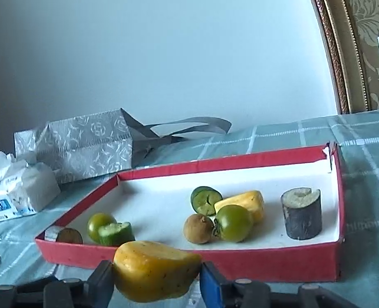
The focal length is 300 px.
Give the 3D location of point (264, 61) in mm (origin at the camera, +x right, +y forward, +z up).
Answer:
(187, 723, 232)

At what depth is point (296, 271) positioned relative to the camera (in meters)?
0.193

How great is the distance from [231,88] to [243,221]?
56.2cm

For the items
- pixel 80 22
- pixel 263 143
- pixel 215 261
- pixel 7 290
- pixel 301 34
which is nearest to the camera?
pixel 7 290

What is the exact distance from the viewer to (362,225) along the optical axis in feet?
0.771

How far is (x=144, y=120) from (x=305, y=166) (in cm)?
58.8

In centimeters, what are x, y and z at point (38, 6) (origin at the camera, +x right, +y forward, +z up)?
(-46.8, 82.5, 49.6)

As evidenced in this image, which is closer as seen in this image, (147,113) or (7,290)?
(7,290)

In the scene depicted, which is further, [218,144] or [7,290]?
[218,144]

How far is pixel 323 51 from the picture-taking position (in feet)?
2.199

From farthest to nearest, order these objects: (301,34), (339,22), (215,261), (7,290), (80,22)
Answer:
(80,22)
(301,34)
(339,22)
(215,261)
(7,290)

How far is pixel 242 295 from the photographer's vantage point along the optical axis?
8.7 cm

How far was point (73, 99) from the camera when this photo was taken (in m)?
0.904

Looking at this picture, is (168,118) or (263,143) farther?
(168,118)

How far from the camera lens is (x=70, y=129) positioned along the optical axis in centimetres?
57.6

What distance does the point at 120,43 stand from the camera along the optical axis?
2.646 ft

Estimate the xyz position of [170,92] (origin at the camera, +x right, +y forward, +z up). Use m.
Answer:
(-0.048, 0.816, 0.168)

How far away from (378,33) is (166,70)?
544 mm

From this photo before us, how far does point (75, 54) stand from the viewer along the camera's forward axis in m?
0.852

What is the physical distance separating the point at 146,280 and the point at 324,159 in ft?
0.954

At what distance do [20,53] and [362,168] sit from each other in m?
1.029

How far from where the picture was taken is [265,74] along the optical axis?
28.87 inches

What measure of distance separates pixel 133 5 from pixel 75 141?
431 millimetres
